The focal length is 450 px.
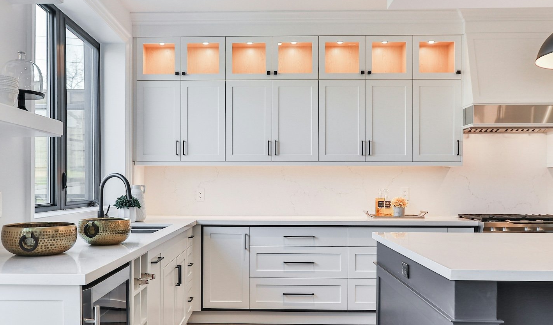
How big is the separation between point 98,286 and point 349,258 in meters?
2.38

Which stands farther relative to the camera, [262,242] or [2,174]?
[262,242]

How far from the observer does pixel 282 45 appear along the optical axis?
4.01m

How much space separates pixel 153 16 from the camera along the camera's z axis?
3.79 meters

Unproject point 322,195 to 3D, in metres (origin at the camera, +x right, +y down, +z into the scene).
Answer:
(0.42, 0.30, 4.11)

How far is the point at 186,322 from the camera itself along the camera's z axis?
326 cm

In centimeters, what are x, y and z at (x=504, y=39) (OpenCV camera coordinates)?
(187, -101, 373)

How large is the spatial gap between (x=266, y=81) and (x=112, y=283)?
246 centimetres

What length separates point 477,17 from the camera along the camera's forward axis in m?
3.73

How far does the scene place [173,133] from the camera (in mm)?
3787

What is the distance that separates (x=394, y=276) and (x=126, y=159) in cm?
235

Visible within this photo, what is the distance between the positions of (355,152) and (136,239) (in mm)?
2078

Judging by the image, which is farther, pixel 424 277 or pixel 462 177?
pixel 462 177

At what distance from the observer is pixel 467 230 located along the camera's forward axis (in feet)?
11.7

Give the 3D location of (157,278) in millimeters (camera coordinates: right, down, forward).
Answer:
(-638, 621, 2401)

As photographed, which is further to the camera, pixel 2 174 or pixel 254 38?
pixel 254 38

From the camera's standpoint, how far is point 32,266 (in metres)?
1.50

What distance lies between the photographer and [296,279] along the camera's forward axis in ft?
11.7

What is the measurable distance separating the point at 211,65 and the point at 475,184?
2.61 meters

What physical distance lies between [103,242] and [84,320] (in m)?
0.65

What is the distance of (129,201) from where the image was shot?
3.19 m
